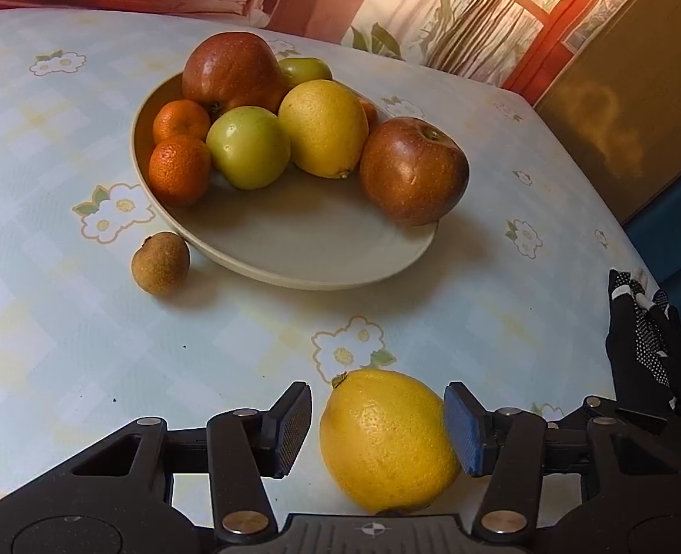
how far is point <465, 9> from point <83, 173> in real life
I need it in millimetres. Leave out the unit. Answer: 547
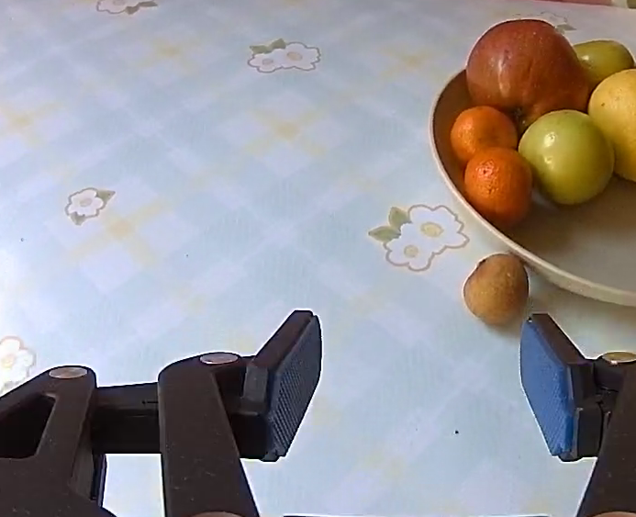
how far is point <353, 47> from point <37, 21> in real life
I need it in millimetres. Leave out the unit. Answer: 226
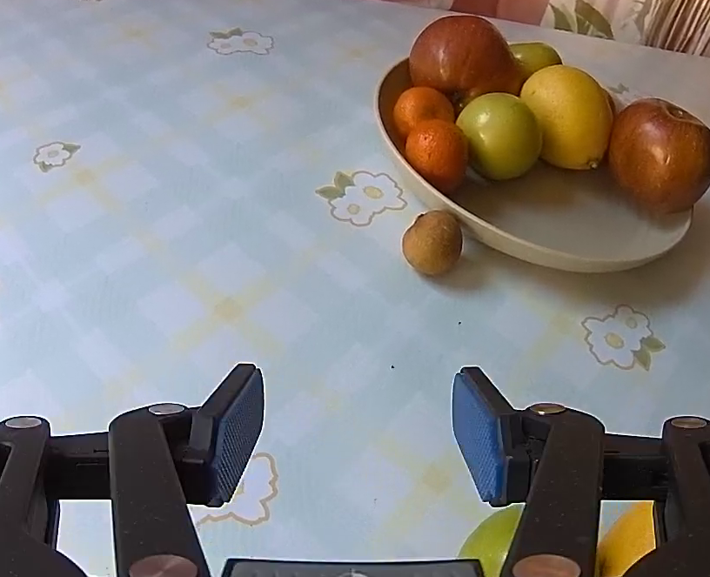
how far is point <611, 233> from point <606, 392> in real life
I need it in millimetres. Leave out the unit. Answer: 105
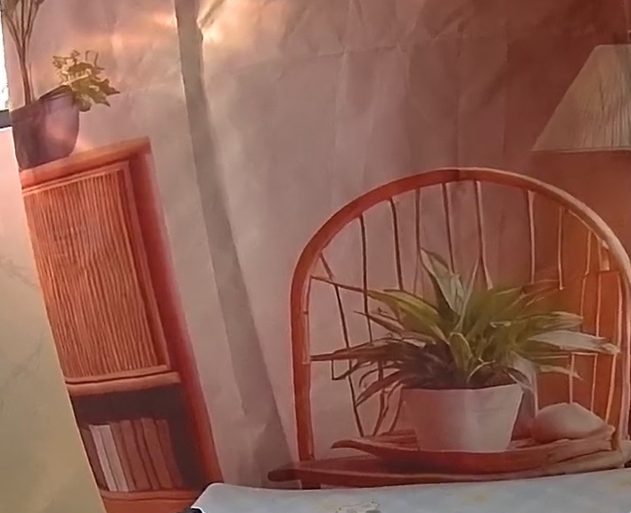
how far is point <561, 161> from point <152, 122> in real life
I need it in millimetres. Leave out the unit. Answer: 460
